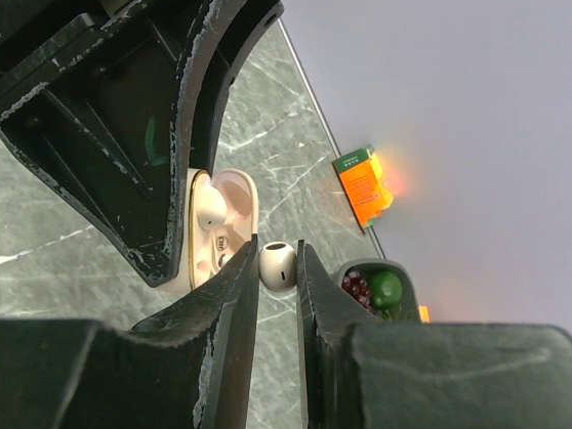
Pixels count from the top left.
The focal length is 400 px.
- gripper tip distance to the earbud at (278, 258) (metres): 0.005
